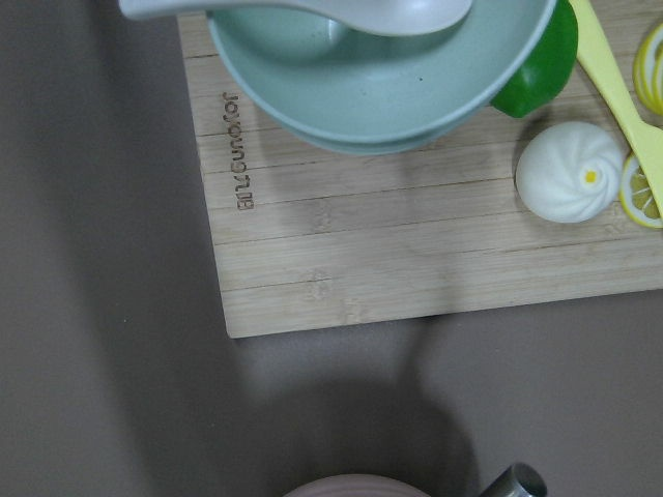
larger camera distance the spot at pixel (521, 84) or the spot at pixel (236, 282) = the spot at pixel (236, 282)
far object the spot at pixel (301, 264) vs the spot at pixel (317, 133) = the spot at pixel (301, 264)
the spot at pixel (104, 60) range from camera = 29.2cm
the spot at pixel (240, 332) depth value = 31.7cm
